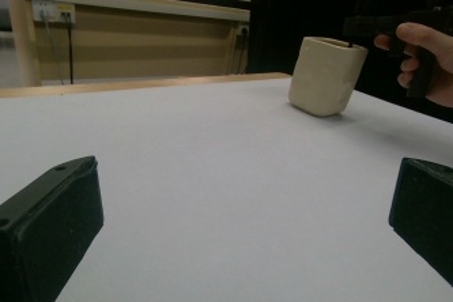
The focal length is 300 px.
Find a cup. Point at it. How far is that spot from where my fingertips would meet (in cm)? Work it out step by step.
Where the fingertips would meet: pixel (240, 182), depth ≈ 11.4 cm
Cup: pixel (329, 61), depth ≈ 43.0 cm
Forward = object depth - fingertip depth = 43.0 - 11.4 = 31.6 cm
Right of the fingertips ≈ 15.8 cm
Down from the fingertips ≈ -15.6 cm
Straight-line distance = √(forward² + right² + down²) = √(31.6² + 15.8² + (-15.6)²) = 38.6 cm
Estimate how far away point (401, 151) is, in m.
0.404
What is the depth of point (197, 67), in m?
1.872
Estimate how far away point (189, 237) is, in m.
0.209
